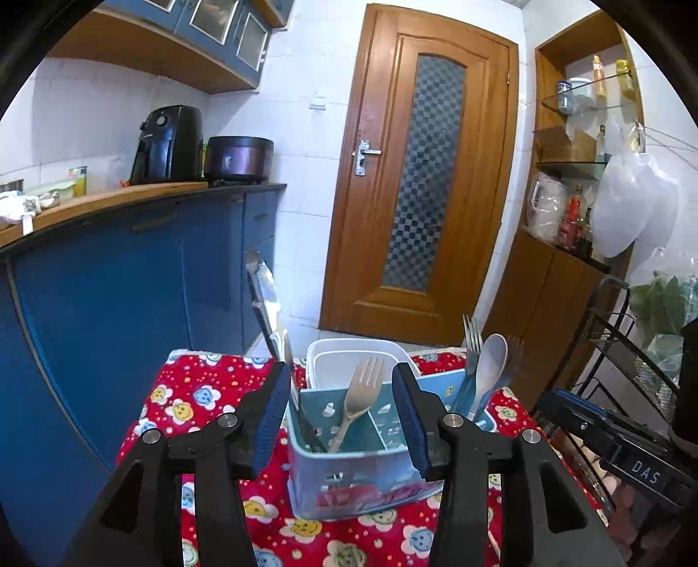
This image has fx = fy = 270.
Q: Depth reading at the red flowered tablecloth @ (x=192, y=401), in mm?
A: 301
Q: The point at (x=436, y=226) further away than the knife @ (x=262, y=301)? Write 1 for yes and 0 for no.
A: 1
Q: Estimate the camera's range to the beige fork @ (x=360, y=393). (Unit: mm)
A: 199
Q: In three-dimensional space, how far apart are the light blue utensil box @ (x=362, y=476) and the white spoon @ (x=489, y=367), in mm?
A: 155
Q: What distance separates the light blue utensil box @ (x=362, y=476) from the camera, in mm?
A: 158
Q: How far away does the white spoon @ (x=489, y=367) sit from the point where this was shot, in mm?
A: 226
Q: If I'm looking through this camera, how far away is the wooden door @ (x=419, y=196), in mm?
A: 1215
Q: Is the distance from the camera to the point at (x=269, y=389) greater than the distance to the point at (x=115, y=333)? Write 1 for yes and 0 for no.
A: 0
